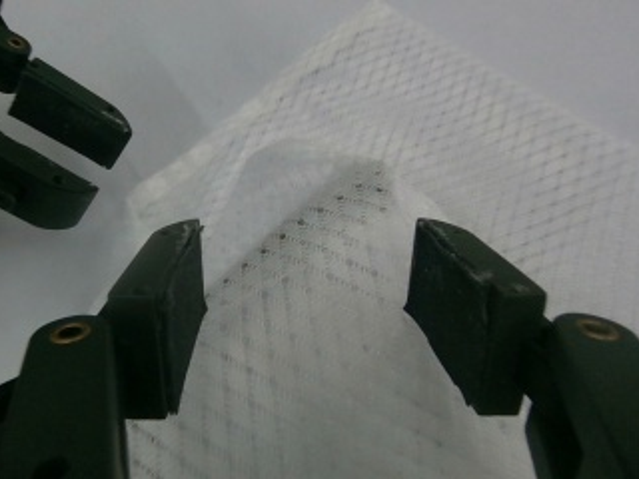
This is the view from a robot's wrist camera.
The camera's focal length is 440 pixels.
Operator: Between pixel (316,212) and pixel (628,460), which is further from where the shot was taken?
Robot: pixel (316,212)
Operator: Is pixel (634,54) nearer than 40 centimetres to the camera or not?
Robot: yes
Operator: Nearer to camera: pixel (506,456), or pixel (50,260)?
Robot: pixel (506,456)
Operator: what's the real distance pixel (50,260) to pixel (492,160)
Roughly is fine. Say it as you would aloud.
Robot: twenty centimetres
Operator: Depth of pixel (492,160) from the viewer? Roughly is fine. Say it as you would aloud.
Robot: nineteen centimetres
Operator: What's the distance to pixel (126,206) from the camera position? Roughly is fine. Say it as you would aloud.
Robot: twenty centimetres
